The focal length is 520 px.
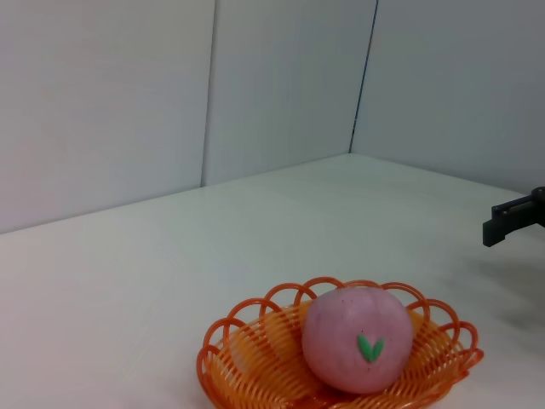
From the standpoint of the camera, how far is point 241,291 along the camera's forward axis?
399mm

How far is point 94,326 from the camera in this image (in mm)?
338

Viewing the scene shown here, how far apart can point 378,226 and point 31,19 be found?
38.4cm

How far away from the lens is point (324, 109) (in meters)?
0.80

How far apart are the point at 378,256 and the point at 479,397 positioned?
0.19 m

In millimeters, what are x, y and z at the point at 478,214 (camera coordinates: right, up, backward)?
(259, -9, -640)

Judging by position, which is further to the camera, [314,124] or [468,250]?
[314,124]

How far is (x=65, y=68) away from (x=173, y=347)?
26.9cm

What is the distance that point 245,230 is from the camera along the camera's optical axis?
0.52 metres

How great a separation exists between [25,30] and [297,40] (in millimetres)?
371

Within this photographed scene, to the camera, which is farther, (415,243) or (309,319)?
(415,243)

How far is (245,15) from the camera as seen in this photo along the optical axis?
604 mm

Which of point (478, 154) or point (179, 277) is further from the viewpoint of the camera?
point (478, 154)

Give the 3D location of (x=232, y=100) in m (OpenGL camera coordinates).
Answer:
(-0.042, 0.129, -0.627)

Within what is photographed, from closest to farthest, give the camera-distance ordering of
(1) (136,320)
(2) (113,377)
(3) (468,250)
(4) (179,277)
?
(2) (113,377) → (1) (136,320) → (4) (179,277) → (3) (468,250)

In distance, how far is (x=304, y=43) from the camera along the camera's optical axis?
708 millimetres

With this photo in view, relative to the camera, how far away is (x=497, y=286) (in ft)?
1.48

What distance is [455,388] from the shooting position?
1.025 ft

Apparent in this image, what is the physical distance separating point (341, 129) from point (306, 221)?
33.8cm

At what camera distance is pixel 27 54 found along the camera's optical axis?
42.3 cm

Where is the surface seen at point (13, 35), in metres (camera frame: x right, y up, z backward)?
(-0.199, 0.135, -0.411)

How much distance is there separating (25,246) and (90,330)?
144 mm

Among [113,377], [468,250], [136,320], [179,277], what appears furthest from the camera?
[468,250]
